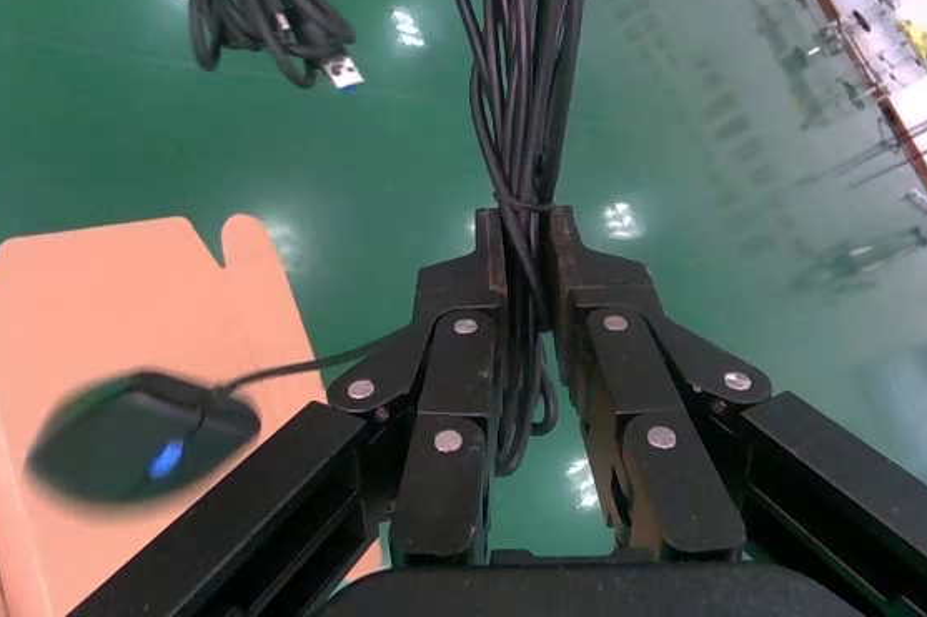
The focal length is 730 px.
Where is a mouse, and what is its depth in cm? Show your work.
Position in the image: (145, 429)
Endpoints: (121, 376), (161, 494)
Size in the image = √((161 - 121)² + (494 - 376)²) = 125 px
Physical size ≈ 8.6 cm
Distance from the camera = focal length · physical size / size in the image = 730 · 8.6 / 125 = 50.2 cm
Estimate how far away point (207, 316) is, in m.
0.569
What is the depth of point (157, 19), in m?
0.750
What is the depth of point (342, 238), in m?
0.781
